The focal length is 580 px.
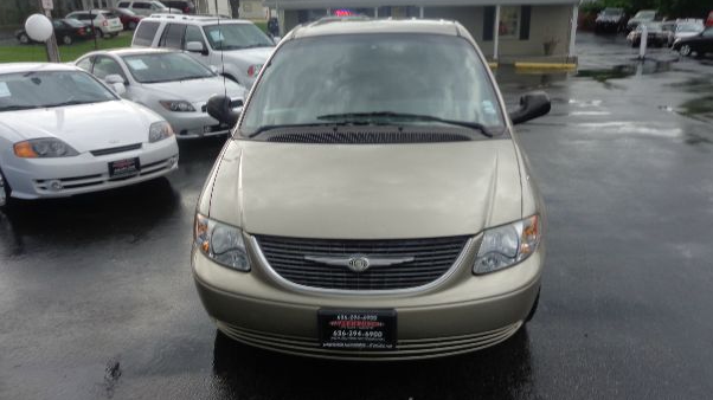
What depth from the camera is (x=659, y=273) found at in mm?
4551

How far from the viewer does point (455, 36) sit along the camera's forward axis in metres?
4.34

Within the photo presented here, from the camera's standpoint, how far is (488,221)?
9.42 feet

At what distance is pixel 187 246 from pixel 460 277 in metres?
3.21

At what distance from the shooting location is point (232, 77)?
11.7 m

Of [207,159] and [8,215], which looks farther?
[207,159]

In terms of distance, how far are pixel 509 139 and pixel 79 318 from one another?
3.14 metres

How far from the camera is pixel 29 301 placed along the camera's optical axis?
432cm

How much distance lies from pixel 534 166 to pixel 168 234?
16.0 feet

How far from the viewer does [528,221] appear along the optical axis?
3000 millimetres

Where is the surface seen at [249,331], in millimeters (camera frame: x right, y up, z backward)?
(-541, -667, -2932)

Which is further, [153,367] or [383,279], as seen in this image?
[153,367]

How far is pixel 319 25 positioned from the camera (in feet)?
15.4

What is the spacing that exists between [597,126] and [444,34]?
7.35 m

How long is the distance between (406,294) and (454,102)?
166 cm

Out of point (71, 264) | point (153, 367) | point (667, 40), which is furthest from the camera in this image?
point (667, 40)

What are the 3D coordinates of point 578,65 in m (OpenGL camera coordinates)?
(8.71, 5.27, -22.71)

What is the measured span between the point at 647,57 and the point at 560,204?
22762 millimetres

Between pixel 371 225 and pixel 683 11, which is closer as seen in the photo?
pixel 371 225

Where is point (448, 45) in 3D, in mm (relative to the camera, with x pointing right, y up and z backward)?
(675, 1137, -4264)

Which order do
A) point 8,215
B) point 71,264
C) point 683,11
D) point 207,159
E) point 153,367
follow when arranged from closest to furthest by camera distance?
point 153,367 → point 71,264 → point 8,215 → point 207,159 → point 683,11

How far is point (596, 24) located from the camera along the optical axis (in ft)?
155

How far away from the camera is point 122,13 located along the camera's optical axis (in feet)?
131
